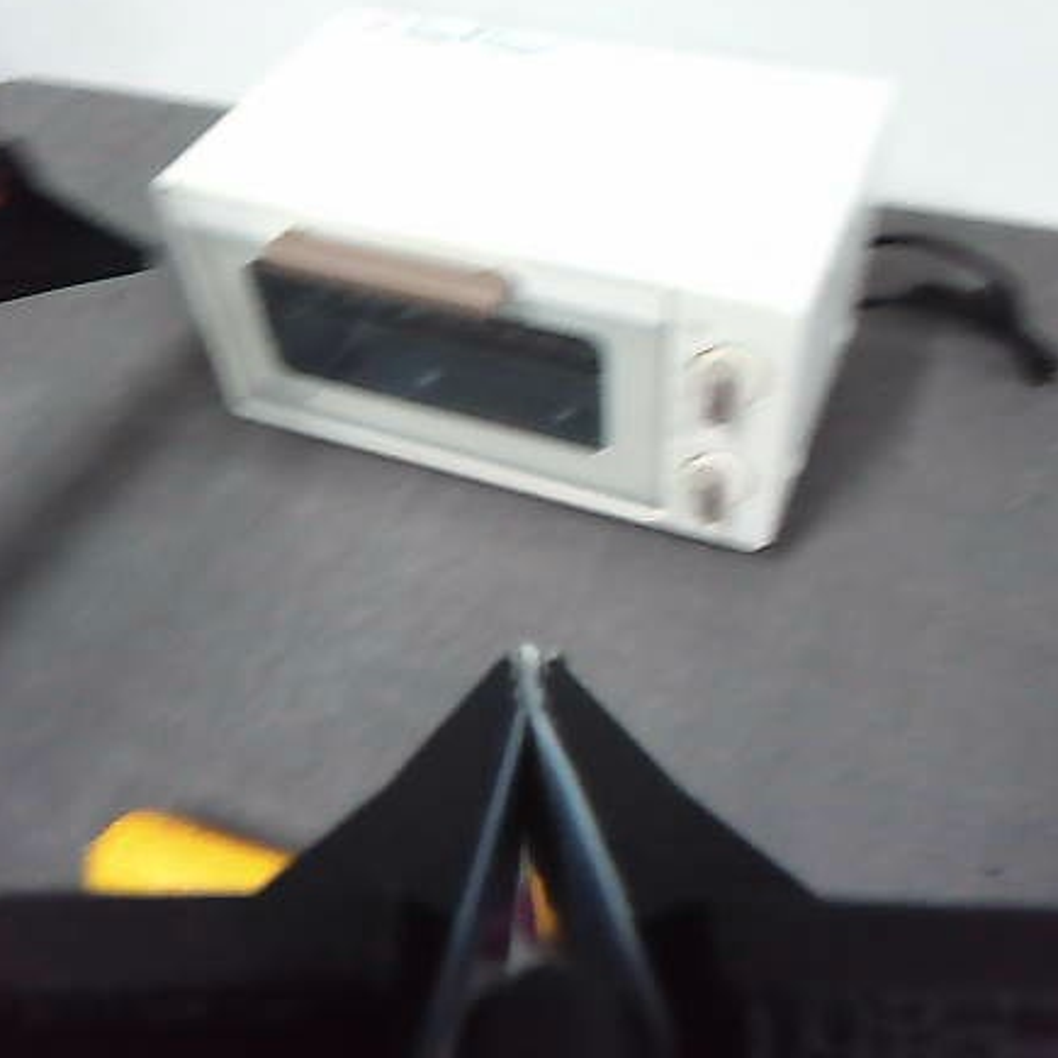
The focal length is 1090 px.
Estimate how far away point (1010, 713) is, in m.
0.580
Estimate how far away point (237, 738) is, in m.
0.595
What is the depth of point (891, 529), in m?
0.669
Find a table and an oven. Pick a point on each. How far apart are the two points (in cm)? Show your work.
Table: pixel (1005, 623), depth: about 61.8 cm
Oven: pixel (543, 283), depth: about 54.7 cm
Gap in the image plane: about 31.6 cm
Depth gap = 61.8 - 54.7 = 7.1 cm
Total distance = sqrt(gap in the image plane^2 + depth gap^2) = sqrt(31.6^2 + 7.1^2) = 32.4 cm
